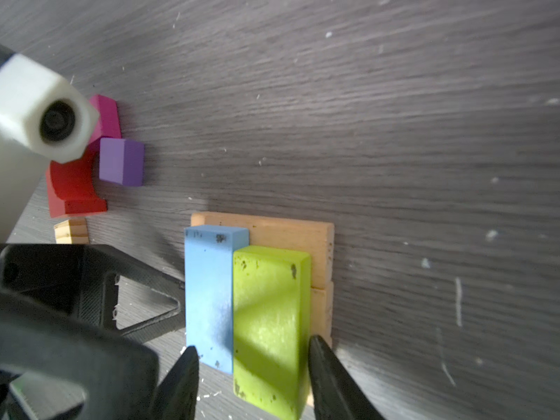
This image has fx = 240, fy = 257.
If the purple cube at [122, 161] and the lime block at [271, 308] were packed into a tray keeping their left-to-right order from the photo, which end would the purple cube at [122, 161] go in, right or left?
Left.
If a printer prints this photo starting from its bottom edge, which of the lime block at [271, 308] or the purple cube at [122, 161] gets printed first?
The lime block.
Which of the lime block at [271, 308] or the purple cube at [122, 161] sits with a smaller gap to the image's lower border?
The lime block.
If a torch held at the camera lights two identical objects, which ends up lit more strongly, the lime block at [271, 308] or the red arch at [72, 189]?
The lime block.
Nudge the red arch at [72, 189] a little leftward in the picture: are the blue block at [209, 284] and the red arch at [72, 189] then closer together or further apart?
Further apart.
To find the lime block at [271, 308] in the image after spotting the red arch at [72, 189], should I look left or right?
Right.
